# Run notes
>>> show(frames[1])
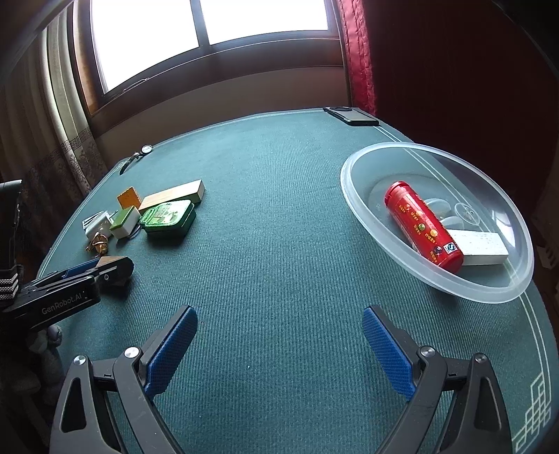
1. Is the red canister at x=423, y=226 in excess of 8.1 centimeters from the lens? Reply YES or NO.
YES
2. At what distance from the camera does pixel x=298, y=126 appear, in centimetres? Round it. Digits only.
39
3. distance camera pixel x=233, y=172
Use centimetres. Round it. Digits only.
28
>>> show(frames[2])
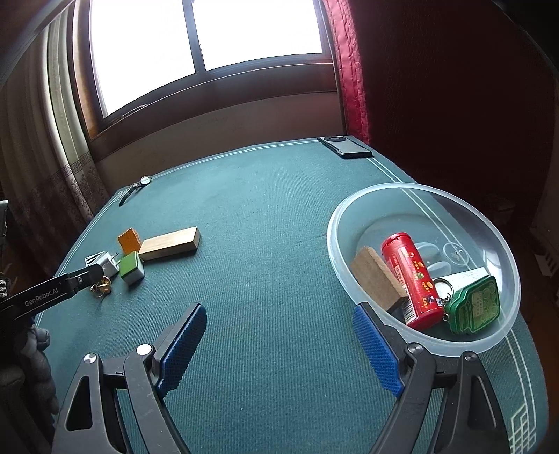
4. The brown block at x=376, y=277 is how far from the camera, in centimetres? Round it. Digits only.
16
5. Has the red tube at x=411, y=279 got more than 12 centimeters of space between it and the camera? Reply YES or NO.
YES
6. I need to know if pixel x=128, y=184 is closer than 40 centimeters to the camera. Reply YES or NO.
NO
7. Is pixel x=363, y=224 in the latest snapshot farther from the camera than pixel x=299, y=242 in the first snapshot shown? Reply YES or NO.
YES
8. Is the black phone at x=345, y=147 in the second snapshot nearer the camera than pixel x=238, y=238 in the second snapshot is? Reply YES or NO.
NO
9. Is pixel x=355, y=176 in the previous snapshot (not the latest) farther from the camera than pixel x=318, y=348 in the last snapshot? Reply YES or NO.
YES
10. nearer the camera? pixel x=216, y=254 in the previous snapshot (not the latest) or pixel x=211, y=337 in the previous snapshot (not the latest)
pixel x=211, y=337 in the previous snapshot (not the latest)
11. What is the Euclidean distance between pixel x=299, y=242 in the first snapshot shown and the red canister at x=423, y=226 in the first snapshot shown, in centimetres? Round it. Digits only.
10
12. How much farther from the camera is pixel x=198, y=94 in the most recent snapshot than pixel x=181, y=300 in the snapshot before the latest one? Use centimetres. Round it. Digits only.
40
